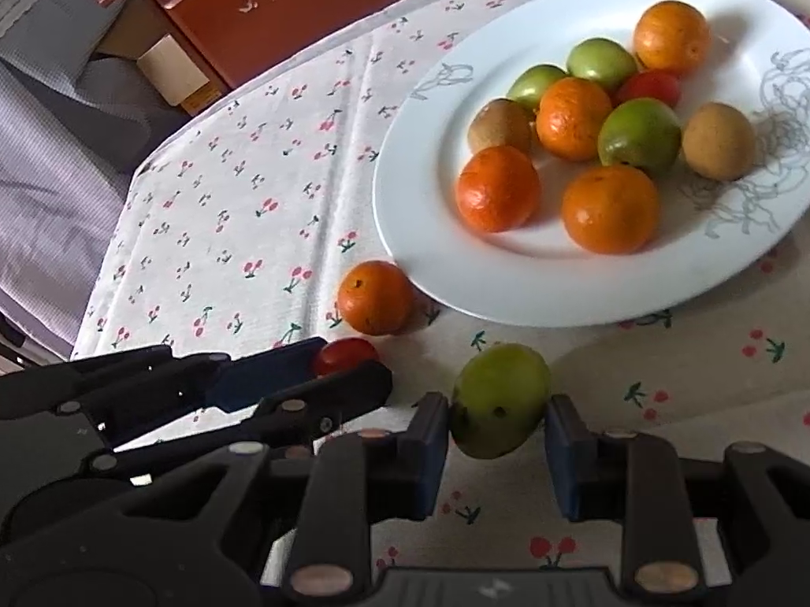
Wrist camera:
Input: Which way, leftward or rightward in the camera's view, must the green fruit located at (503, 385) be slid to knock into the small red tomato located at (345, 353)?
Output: leftward
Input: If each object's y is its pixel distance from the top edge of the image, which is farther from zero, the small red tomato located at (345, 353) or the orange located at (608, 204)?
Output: the small red tomato
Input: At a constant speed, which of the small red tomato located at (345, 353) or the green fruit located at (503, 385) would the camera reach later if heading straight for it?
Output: the small red tomato
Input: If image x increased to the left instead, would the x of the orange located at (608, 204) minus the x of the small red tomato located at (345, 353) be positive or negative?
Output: negative
